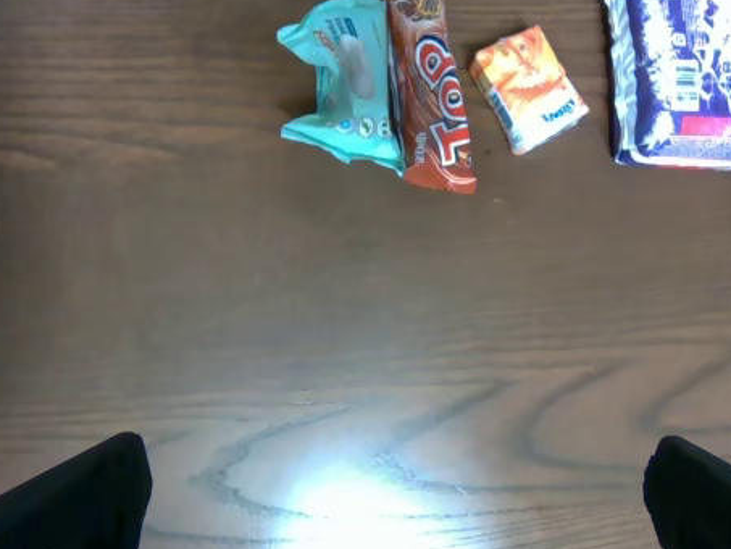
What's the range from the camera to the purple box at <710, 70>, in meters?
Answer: 0.321 meters
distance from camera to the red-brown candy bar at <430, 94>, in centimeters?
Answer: 33.6 centimeters
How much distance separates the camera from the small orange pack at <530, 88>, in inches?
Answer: 13.5 inches
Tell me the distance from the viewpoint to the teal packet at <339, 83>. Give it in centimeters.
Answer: 33.1 centimeters
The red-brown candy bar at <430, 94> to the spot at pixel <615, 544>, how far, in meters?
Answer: 0.337 meters
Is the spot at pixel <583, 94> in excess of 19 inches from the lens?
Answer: no
